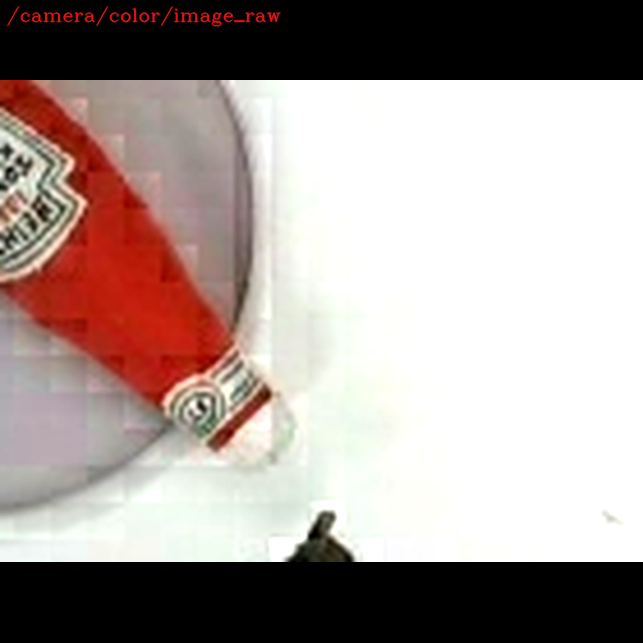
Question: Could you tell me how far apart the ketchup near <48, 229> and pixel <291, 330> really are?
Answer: 10.8 cm.

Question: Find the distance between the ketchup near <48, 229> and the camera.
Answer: 52.7 cm.

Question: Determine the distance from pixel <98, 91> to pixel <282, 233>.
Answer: 9.2 cm.

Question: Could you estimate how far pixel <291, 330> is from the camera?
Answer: 57.3 cm.

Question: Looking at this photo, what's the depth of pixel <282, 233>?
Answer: 57.1 cm.

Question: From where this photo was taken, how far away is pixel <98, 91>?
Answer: 55.7 cm.

